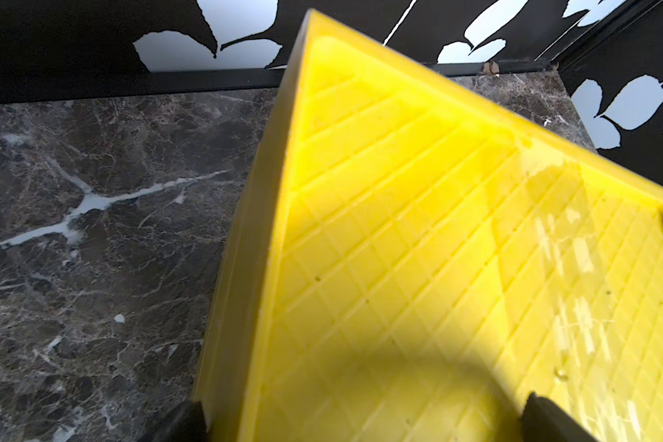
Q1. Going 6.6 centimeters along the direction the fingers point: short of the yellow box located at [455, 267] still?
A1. No.

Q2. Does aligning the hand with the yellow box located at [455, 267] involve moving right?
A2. Yes.

